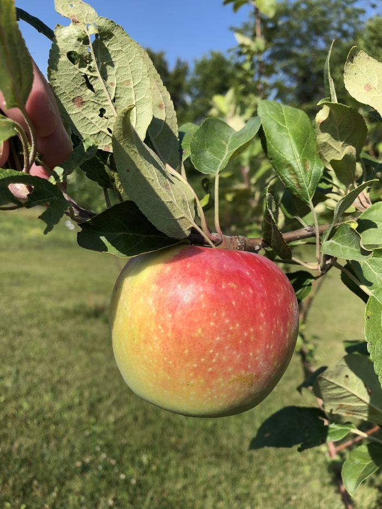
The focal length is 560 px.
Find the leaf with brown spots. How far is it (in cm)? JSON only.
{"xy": [151, 182], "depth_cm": 22.5}
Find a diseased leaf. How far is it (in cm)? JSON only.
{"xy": [98, 76], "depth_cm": 23.9}
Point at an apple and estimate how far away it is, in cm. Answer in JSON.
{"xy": [203, 328], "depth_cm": 23.0}
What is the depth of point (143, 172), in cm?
21.9
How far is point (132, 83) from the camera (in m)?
0.242
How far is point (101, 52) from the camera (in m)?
0.239
